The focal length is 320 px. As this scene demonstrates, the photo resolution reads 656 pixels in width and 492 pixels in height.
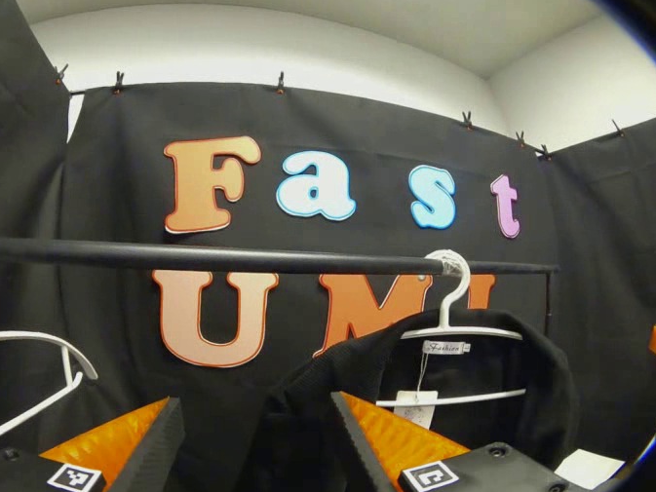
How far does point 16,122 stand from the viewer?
1.327ft

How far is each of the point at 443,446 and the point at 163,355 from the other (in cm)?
87.0

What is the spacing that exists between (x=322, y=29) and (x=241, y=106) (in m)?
1.57

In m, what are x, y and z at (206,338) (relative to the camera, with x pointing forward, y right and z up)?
(0.771, -0.326, -0.291)

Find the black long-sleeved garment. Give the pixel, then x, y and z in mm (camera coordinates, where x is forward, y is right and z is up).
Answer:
(305, 449), at (287, -10, -264)

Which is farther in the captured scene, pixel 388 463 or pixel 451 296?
pixel 451 296

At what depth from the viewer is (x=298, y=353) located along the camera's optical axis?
2.732 ft

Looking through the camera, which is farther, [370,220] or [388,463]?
[370,220]

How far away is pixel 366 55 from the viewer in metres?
1.87

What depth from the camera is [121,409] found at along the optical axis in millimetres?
667

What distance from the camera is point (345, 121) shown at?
3.369ft

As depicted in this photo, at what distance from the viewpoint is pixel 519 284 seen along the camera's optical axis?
44.13 inches

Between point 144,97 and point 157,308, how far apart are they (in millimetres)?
812

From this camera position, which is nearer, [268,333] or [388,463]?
[388,463]

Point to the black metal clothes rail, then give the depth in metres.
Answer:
[217, 257], 0.198 metres

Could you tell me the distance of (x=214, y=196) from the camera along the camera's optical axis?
83.5 centimetres

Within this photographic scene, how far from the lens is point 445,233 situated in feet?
3.43

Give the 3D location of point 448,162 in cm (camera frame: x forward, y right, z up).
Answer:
(111.8, 48.6, 36.5)

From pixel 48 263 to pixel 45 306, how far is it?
26.48 inches
